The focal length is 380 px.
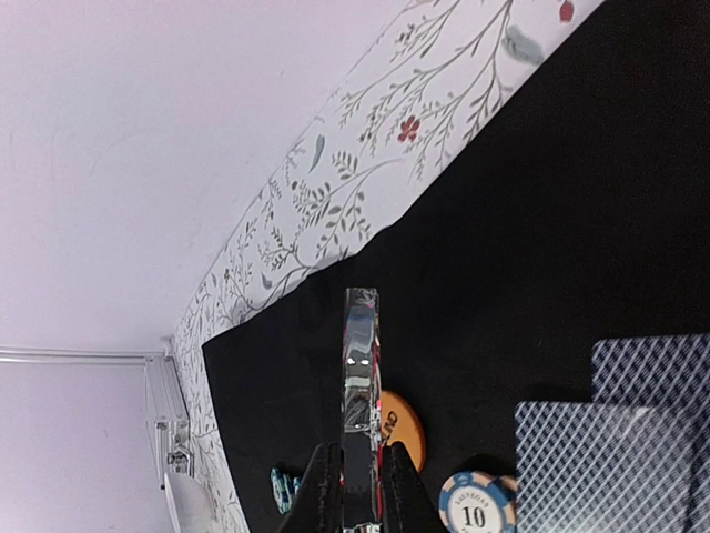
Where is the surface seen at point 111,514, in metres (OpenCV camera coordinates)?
(-0.607, 0.617, 0.657)

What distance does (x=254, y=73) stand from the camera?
0.21m

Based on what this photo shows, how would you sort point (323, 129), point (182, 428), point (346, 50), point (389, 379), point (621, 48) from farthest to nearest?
point (182, 428), point (323, 129), point (346, 50), point (389, 379), point (621, 48)

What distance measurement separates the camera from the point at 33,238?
313 mm

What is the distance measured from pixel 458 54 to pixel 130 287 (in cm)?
51.4

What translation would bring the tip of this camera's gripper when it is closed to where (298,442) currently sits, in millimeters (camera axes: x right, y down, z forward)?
(-42, 72, 151)

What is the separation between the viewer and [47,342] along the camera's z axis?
664 mm

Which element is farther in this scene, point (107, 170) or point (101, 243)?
point (101, 243)

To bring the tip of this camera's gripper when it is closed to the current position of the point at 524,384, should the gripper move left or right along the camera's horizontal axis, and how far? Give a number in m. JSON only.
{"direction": "right", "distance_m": 0.054}

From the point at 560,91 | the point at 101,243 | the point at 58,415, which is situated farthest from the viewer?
the point at 58,415

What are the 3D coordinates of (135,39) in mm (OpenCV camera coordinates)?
(-127, -129, 165)

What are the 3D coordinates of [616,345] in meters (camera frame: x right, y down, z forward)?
(0.072, 0.022, 0.086)

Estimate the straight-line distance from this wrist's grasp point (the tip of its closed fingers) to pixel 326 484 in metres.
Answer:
0.03

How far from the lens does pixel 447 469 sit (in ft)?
0.46

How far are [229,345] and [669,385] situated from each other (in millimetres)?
316

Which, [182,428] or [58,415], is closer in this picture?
[182,428]

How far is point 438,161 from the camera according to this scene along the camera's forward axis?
16.1 cm

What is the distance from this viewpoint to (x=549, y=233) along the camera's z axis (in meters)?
0.11

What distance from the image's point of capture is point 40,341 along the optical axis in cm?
65.1

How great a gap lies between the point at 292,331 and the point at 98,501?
90.0 cm

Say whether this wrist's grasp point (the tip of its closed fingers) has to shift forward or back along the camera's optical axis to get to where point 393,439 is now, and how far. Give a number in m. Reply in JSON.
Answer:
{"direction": "forward", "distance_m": 0.070}

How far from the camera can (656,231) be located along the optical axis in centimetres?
7.7

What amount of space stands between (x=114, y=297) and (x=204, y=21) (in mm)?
482

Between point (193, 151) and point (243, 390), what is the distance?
0.669 ft

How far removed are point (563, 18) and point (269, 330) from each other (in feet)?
0.85

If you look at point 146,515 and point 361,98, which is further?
point 146,515

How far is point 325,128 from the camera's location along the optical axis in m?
0.25
